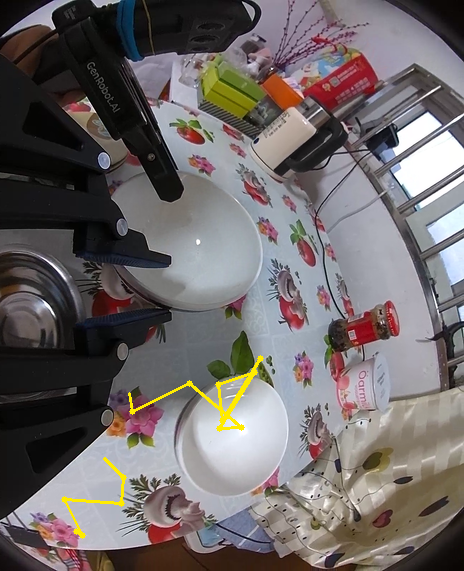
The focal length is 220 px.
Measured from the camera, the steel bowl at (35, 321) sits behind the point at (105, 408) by 7.3 centimeters.
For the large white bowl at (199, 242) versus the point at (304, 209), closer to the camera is the large white bowl at (199, 242).
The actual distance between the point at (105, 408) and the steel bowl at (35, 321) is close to 13.9 centimeters.
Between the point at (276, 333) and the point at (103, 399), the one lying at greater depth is the point at (276, 333).
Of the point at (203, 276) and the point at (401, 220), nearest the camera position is the point at (203, 276).
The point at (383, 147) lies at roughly 45.9 centimeters from the camera.
